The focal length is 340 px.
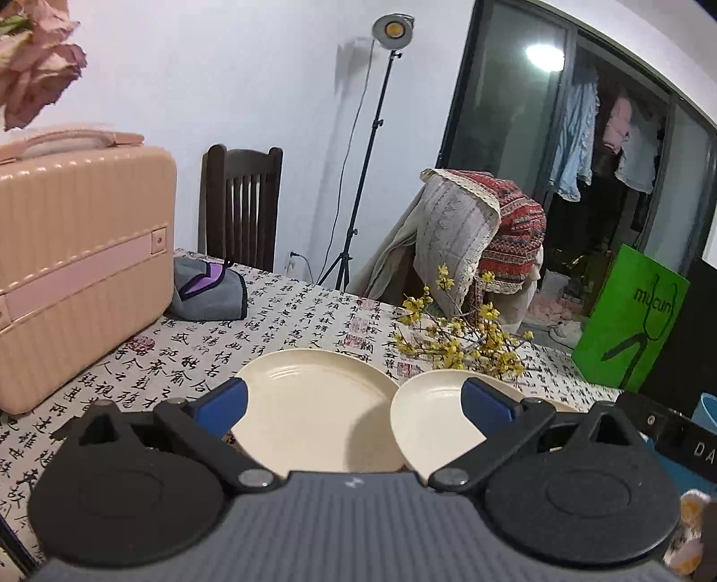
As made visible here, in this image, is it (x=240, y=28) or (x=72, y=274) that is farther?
(x=240, y=28)

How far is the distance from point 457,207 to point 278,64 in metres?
0.731

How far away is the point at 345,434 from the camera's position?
1.089ft

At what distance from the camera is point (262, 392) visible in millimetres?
353

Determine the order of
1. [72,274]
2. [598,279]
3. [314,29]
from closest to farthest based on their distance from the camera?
[72,274] → [314,29] → [598,279]

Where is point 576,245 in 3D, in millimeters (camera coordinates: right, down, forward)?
(2509, -605, 3163)

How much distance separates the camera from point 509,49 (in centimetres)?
145.6

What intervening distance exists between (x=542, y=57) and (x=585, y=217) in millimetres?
2150

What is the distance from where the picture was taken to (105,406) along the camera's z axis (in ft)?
0.249

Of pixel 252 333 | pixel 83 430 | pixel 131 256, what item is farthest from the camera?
pixel 252 333

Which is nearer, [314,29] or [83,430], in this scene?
[83,430]

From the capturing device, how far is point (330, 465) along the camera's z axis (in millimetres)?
292

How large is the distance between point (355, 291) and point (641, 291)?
40.97 inches

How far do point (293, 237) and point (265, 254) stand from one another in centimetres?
48.4

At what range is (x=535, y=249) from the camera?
3.359 ft

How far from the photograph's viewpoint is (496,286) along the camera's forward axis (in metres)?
1.049

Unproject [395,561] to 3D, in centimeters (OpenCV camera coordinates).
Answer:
(0.6, 3.9, 3.8)

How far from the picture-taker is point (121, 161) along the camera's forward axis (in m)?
0.262

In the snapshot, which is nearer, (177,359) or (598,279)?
(177,359)

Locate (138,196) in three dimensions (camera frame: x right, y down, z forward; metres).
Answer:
(-0.242, -0.114, 0.305)

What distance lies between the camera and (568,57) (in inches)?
53.39

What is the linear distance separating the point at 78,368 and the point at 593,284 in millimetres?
4364

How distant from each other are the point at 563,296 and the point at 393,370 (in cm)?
383.9
